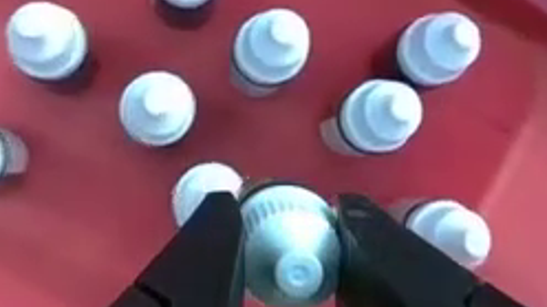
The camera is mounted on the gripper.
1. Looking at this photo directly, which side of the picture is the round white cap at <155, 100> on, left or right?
Left
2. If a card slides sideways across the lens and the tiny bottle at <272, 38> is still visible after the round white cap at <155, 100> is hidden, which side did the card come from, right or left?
Left
